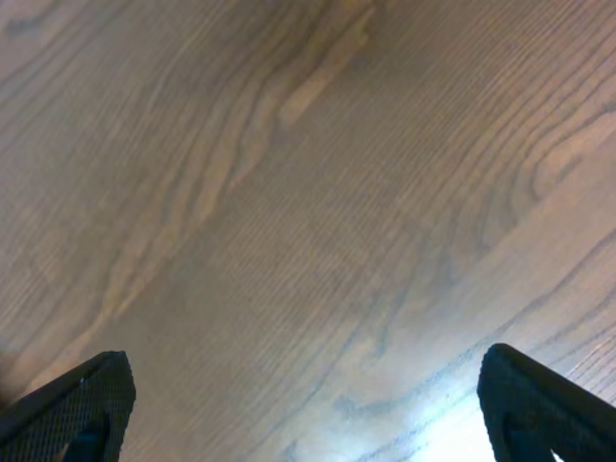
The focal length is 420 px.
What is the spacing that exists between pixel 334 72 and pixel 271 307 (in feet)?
0.647

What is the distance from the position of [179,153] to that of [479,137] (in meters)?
0.246

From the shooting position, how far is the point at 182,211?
0.359 m

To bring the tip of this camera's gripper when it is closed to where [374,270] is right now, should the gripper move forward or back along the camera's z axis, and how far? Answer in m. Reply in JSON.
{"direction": "forward", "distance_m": 0.231}

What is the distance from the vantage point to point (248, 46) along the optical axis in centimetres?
35.0

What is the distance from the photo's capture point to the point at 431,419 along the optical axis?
1.036ft

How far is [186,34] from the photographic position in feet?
1.188

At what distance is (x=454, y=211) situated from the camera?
1.033 feet

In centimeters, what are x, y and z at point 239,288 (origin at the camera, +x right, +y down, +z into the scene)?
(-5.7, 4.8, 34.8)

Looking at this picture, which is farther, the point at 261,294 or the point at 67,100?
the point at 67,100

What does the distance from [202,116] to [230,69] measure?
0.046 metres

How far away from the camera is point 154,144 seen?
36.6 cm

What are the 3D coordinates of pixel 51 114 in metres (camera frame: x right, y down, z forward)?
(-0.243, -0.110, 0.389)

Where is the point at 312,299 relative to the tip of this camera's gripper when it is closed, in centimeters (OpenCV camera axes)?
(0.5, 2.1, 24.1)

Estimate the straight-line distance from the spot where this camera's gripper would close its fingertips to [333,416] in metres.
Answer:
0.262

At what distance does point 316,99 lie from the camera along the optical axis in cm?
33.7

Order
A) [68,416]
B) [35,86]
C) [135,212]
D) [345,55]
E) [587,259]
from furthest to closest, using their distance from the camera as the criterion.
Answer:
1. [35,86]
2. [135,212]
3. [345,55]
4. [587,259]
5. [68,416]

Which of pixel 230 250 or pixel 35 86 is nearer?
pixel 230 250

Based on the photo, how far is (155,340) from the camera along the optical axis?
0.363 metres

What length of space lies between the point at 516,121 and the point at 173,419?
0.367 m

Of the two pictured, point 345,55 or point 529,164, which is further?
point 345,55

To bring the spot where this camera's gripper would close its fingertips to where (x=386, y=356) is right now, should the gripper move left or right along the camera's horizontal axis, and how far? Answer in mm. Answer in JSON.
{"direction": "right", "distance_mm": 62}

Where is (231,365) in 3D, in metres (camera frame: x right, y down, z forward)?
(-0.064, 0.112, 0.348)

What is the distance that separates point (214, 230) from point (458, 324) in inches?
8.21

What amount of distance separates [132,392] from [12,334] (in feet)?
1.270

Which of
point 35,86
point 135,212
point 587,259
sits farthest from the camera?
point 35,86

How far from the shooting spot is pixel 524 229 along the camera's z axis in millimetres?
305
